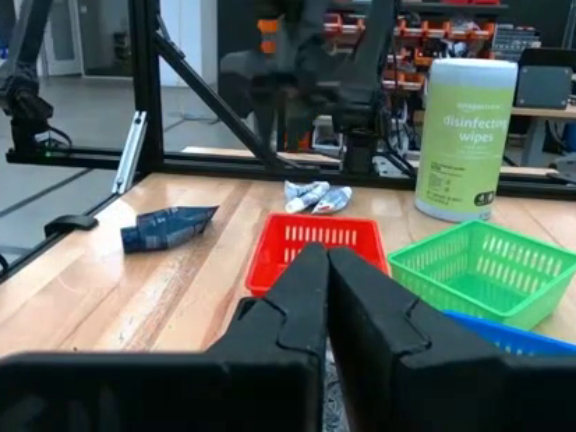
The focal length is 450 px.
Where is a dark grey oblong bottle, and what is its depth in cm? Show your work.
Pixel: (169, 225)
Edges: (121, 235), (208, 222)
Size in the image = sqrt((208 - 121)**2 + (235 - 222)**2) = 88 px
True size ~ 10.6 cm
Depth = focal length * true size / size in the image = 450 * 10.6 / 88 = 54.2 cm
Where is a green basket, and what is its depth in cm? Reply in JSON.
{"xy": [481, 271], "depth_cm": 48.5}
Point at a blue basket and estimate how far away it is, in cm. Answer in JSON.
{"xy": [519, 342], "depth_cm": 30.1}
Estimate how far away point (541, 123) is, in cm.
283.3
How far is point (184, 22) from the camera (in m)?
4.699
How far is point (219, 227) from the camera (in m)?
0.600
